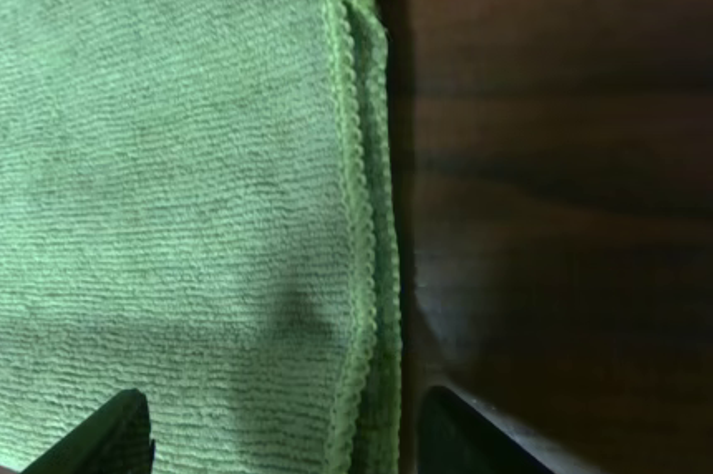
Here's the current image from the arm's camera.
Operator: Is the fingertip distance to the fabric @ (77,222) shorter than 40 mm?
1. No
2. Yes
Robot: 1
